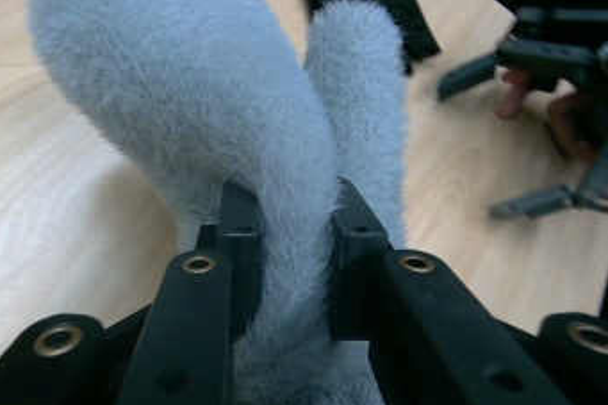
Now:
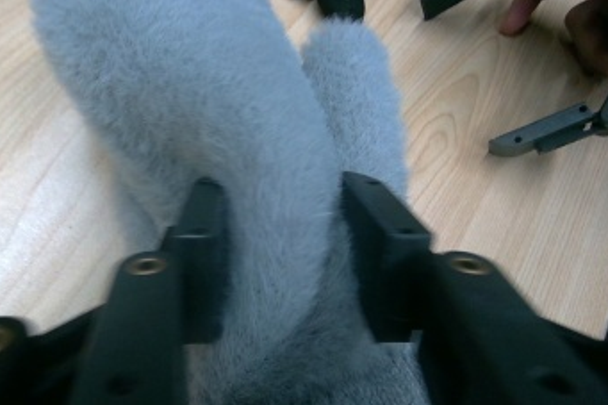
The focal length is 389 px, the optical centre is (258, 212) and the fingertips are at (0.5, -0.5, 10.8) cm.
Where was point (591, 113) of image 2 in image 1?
[569, 191]
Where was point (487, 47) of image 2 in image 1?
[486, 127]
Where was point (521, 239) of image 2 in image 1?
[514, 289]
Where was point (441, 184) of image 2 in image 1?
[451, 238]
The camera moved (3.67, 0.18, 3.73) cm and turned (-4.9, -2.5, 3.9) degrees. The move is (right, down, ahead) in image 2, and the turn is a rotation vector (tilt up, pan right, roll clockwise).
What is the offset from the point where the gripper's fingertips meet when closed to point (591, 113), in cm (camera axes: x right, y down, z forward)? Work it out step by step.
Same point in image 1: (569, 191)
Lens distortion: small
Corrected for the turn = (569, 191) rotated by (4.9, 2.5, -3.9) degrees = (598, 133)
Shift in y = 133 − 113 = 20 px
Pixels from centre = 133 − 212 = -79 px
Depth = (focal length × move down − pixels from centre × move ahead) / shift = (389 × 0.18 − (-79) × 3.73) / 20 = (70.02 − (-294.67)) / 20 = 364.69 / 20 = 18.2 cm
Right of the camera ≈ 15.8 cm
Down from the camera ≈ -4.7 cm
Offset = (right, down, depth) − fingertips = (15.8, -4.7, 18.2) − (0.5, -0.5, 10.8) = (15.3, -4.2, 7.4) cm
Would the fingertips close on that exact spot? no
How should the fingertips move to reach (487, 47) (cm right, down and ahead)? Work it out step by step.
Same point in image 1: (486, 127)
Lens distortion: small
Corrected for the turn = (486, 127) rotated by (4.9, 2.5, -3.9) degrees = (508, 72)
Shift in y = 72 − 47 = 25 px
Pixels from centre = 72 − 212 = -140 px
Depth = (focal length × move down − pixels from centre × move ahead) / shift = (389 × 0.18 − (-140) × 3.73) / 25 = (70.02 − (-522.2)) / 25 = 592.22 / 25 = 23.7 cm
Right of the camera ≈ 14.1 cm
Down from the camera ≈ -10.2 cm
Offset = (right, down, depth) − fingertips = (14.1, -10.2, 23.7) − (0.5, -0.5, 10.8) = (13.6, -9.7, 12.9) cm
Would the fingertips close on that exact spot? no
